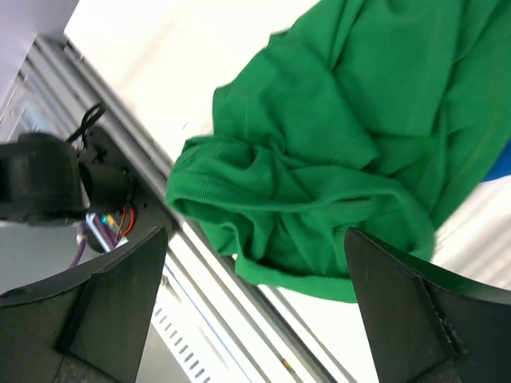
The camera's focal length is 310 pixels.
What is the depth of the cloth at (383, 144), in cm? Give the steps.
Actual size ≈ 21.3 cm
Opposite edges: (254, 57), (463, 198)
Size in pixels = √((463 − 254)² + (198 − 57)²) = 252 px
Depth = focal length × actual size / size in pixels = 310 × 21.3 / 252 = 26.2 cm
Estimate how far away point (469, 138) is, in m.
0.237
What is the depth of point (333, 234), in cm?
27.8
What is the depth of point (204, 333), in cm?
35.7
